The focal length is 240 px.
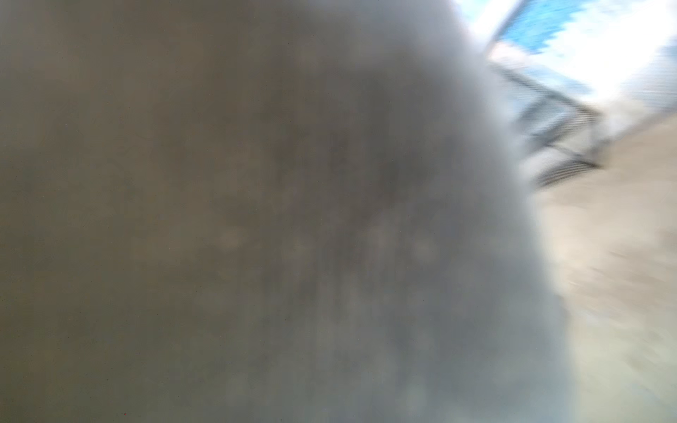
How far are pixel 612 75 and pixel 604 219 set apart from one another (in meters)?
0.256

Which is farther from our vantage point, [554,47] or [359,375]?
[554,47]

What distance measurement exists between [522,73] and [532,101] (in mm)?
67

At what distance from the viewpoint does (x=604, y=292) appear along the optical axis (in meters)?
0.416

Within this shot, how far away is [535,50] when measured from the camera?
1.527ft

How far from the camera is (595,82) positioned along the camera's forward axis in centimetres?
46.7

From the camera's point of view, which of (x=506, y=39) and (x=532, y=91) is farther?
(x=532, y=91)

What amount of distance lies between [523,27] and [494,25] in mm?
88

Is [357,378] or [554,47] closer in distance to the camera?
[357,378]

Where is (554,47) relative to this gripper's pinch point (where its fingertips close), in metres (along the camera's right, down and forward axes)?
(0.420, -0.338, 0.357)

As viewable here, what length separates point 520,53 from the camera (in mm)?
479

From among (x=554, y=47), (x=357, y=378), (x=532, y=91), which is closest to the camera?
(x=357, y=378)

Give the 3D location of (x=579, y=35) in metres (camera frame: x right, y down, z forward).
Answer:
(0.439, -0.291, 0.425)

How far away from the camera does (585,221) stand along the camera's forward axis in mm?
495

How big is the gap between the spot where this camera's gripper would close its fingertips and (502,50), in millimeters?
633

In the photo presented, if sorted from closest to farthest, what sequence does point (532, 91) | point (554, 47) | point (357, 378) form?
point (357, 378) < point (554, 47) < point (532, 91)

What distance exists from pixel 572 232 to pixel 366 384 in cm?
68.6

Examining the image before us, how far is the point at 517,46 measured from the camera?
18.59 inches

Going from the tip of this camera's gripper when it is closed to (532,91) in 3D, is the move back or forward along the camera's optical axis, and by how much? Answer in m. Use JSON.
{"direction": "forward", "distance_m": 0.423}

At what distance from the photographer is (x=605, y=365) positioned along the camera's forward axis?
14.83 inches

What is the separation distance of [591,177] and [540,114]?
0.170 meters

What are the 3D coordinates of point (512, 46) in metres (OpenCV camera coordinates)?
(0.357, -0.304, 0.475)

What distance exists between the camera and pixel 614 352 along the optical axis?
37.3 cm

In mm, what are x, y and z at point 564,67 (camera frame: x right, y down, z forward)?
(454, -262, 469)

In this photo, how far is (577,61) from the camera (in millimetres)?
455

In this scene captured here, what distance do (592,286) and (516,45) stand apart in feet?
1.487
